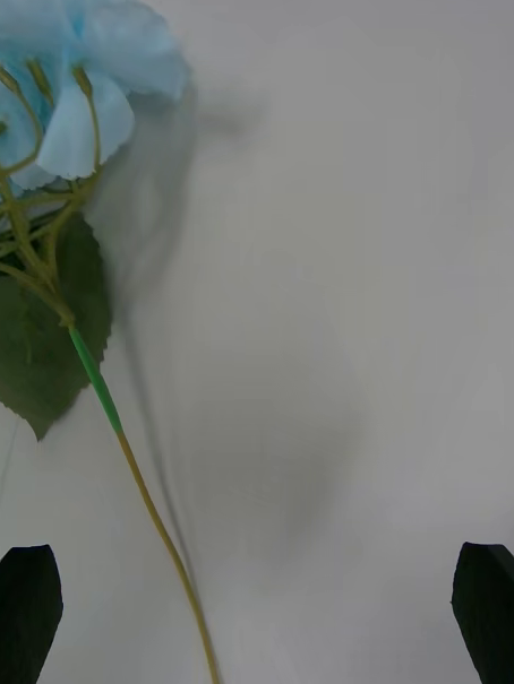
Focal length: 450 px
Camera-to-stem at [151, 508] range?
(A) 11 in
(B) 8 in
(C) 24 in
(D) 16 in
Answer:
(B) 8 in
Where along the depth axis is the leaf at [39, 338], counting from the camera?
(A) 53 in
(B) 8 in
(C) 15 in
(D) 28 in
Answer:
(B) 8 in
Please report the distance between the lens and point [194, 469].
(A) 4 in
(B) 7 in
(C) 12 in
(D) 3 in
Answer:
(B) 7 in
camera to point [259, 303] distance pls
(A) 5 in
(B) 7 in
Answer:
(B) 7 in
Please verify whether the lens is less than 3 in from point [285, 233].
(A) No
(B) Yes
Answer:
(A) No
What's the distance to point [394, 467] from the camera position?
(A) 7 in
(B) 5 in
Answer:
(A) 7 in
Depth to point [500, 46], please.
(A) 5 in
(B) 1 in
(C) 3 in
(D) 2 in
Answer:
(A) 5 in
Check: point [477, 432] nearer than 8.4 in to camera?
(A) Yes
(B) No
Answer:
(A) Yes
